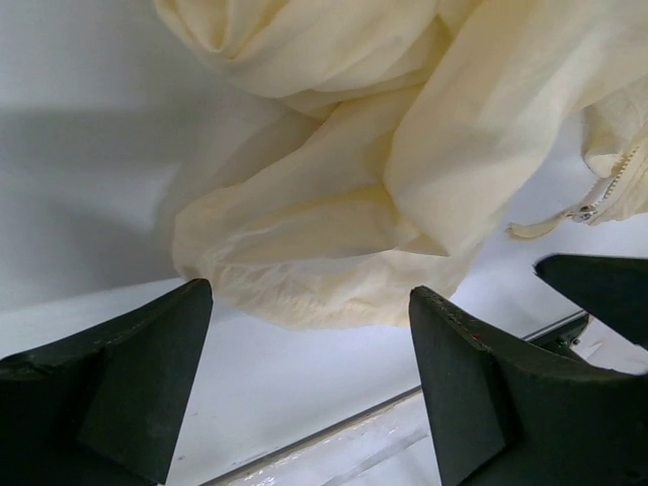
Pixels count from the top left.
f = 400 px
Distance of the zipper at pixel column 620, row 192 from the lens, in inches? Somewhere near 12.4 inches.
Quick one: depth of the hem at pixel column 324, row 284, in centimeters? The depth is 19.8 centimeters.
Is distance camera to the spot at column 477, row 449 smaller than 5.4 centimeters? no
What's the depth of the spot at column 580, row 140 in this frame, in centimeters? Roughly 25.5 centimeters.
